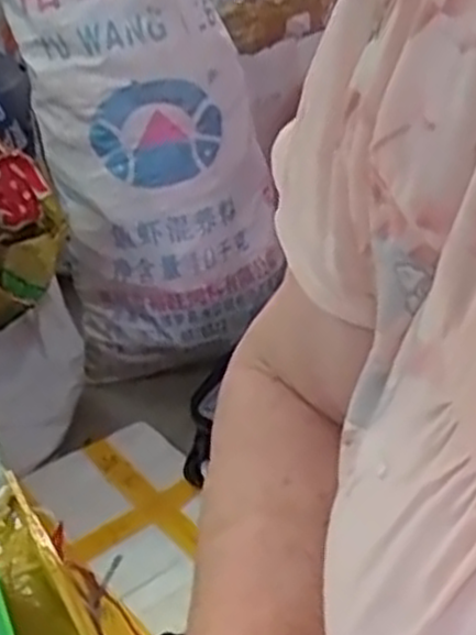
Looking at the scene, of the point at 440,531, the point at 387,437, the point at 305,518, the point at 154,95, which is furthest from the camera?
the point at 154,95

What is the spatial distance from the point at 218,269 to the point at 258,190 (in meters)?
0.155

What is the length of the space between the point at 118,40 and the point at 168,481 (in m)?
0.682

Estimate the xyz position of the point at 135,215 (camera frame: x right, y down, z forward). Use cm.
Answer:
(-16.7, -16.5, 145.0)

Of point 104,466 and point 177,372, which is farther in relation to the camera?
point 177,372

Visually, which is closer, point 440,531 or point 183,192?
point 440,531

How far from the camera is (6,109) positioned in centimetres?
220.3

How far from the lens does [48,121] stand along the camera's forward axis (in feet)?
4.771

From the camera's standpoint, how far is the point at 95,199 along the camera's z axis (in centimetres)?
144.9

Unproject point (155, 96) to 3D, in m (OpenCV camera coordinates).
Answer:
(-0.127, -0.337, 1.382)

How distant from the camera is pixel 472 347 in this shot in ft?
0.714

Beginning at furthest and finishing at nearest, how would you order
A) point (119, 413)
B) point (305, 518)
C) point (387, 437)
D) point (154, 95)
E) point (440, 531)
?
point (119, 413)
point (154, 95)
point (305, 518)
point (387, 437)
point (440, 531)

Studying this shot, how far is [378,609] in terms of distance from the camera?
0.720 feet

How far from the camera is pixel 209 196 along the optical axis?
1.470m

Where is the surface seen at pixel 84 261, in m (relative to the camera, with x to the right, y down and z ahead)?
(-0.275, -0.098, 1.577)

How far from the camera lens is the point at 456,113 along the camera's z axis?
229 mm

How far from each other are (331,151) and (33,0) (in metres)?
1.194

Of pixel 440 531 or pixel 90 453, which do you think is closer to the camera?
pixel 440 531

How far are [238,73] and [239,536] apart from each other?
1244 millimetres

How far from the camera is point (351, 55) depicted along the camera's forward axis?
27.2cm

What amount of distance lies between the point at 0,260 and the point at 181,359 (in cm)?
43.5

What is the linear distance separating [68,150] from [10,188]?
0.444ft

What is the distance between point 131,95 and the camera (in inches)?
54.10
